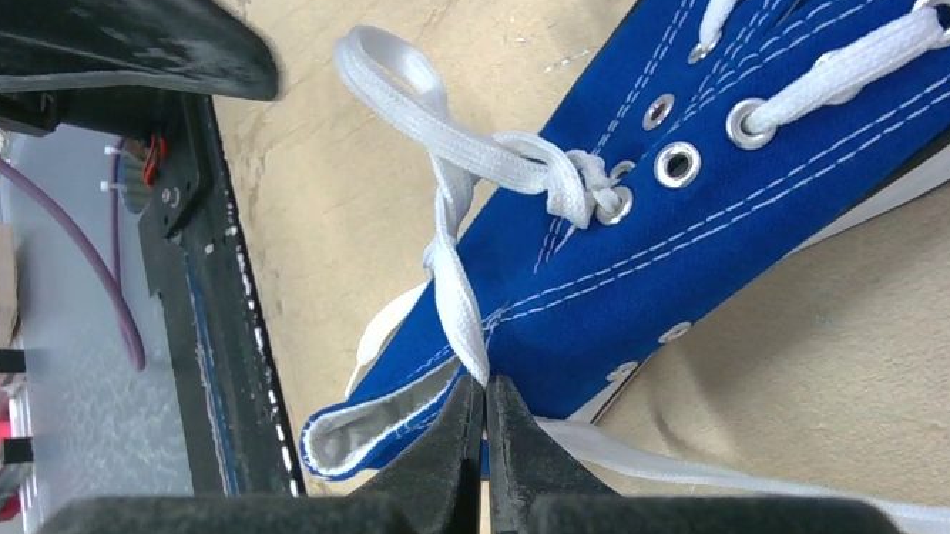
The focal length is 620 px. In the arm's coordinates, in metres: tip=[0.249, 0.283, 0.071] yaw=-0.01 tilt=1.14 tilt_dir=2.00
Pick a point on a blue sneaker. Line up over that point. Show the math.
Blue sneaker: at (788, 94)
Going straight down, the gripper lands at: (618, 379)
Gap right in the image: about 0.068 m
Gap up in the image: about 0.055 m
Image right, in the arm's axes = (cos(yaw), sin(yaw)) = (cos(-0.01), sin(-0.01)) = (1.000, -0.010)
Image up, in the arm's axes = (-sin(yaw), cos(yaw)) = (0.010, 1.000)
Move = gap right * image right + gap up * image up = 0.068 * (1.000, -0.010) + 0.055 * (0.010, 1.000) = (0.069, 0.054) m
New position = tip + move = (0.249, 0.283) + (0.069, 0.054) = (0.318, 0.337) m
Length of the move = sqrt(0.069^2 + 0.054^2) = 0.088 m
Lined up before the move (within 0.02 m)? 0.088 >= 0.02, so no
